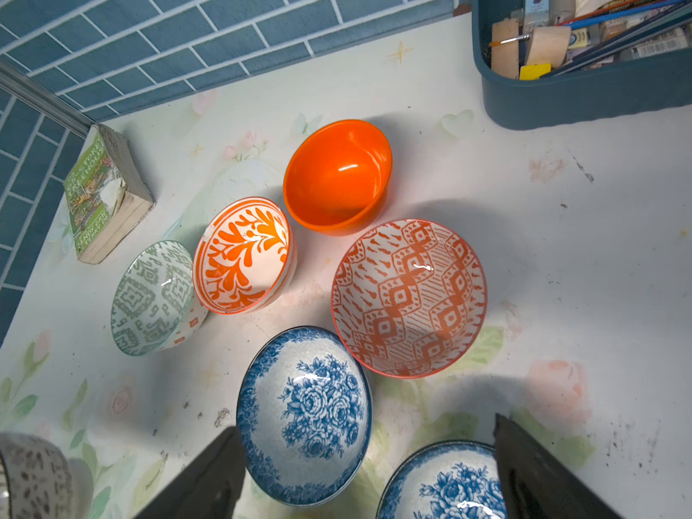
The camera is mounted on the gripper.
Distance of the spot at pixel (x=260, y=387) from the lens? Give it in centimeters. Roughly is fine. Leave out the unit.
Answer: 26
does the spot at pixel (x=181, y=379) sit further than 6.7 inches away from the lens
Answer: yes
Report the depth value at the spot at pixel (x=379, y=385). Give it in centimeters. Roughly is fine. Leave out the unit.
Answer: 26
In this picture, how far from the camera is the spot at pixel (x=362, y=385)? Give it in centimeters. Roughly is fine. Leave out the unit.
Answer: 22
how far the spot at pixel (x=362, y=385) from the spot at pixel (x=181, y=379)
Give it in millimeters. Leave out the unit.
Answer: 240
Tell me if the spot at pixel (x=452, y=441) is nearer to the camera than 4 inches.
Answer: no
